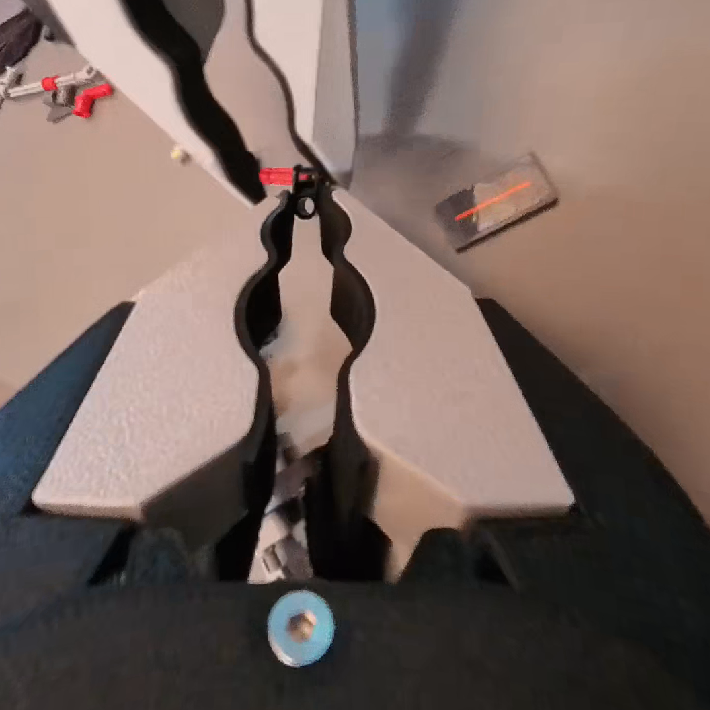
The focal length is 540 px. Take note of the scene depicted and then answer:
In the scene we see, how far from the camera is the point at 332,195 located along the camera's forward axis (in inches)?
4.83

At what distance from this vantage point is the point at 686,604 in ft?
0.208

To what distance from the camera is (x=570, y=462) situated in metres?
0.074

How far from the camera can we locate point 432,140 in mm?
169

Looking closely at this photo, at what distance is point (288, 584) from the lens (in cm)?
5.7

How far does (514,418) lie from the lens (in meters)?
0.079

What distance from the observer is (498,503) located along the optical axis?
0.228ft

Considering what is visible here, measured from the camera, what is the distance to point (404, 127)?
6.78 inches

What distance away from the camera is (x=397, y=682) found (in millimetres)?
53
